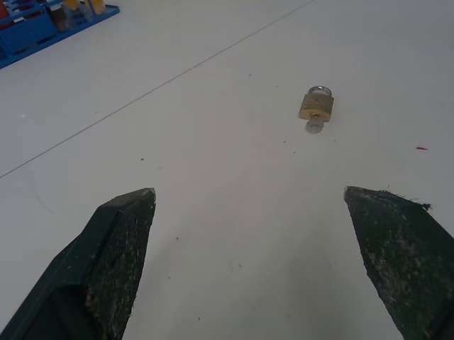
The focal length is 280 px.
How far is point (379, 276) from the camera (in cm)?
8.0
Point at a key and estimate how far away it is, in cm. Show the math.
Pixel: (316, 127)
Opposite edges: (305, 126), (322, 128)
Apparent size = √((322 - 305)² + (128 - 126)²) = 17 px
True size ≈ 1.3 cm
Depth = focal length × true size / apparent size = 280 × 1.3 / 17 = 21.4 cm
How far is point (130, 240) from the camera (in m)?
0.078
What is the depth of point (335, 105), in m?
0.228
